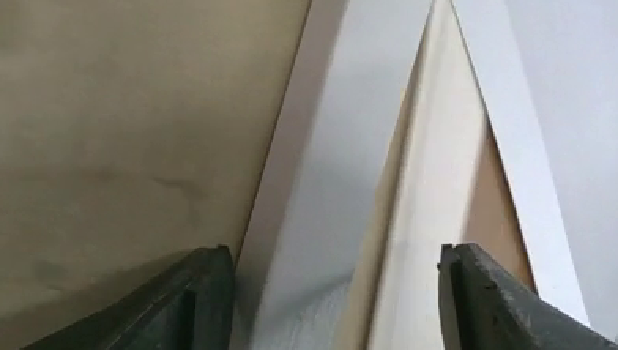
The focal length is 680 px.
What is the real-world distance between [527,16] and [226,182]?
9.6 cm

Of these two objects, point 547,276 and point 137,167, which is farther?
point 547,276

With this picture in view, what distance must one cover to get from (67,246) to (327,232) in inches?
2.22

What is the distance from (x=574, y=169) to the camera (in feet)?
0.673

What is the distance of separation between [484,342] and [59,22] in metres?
0.096

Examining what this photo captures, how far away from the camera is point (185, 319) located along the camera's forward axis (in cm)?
11.5

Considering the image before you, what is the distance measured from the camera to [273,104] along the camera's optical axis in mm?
155

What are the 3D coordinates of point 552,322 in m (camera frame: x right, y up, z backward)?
(0.036, -0.022, -0.099)

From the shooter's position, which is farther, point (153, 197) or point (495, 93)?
point (495, 93)

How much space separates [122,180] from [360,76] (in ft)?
0.187

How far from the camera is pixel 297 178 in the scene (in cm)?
15.5

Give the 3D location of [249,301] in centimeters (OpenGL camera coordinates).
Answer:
(-1.3, -2.9, -15.8)

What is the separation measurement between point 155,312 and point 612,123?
0.539 feet

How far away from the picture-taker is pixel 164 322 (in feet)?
0.341

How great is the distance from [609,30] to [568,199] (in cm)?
5.4

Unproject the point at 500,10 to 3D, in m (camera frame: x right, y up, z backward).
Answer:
(0.052, 0.044, -0.177)

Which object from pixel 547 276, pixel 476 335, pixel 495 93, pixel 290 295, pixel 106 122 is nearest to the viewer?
pixel 476 335

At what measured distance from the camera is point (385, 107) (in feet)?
0.533

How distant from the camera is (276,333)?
16.1 centimetres

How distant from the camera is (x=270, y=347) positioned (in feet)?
0.528

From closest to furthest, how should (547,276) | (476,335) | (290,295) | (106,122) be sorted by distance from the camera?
(476,335) → (106,122) → (290,295) → (547,276)

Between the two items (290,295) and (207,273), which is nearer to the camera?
(207,273)

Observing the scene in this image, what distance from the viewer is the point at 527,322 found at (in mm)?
98
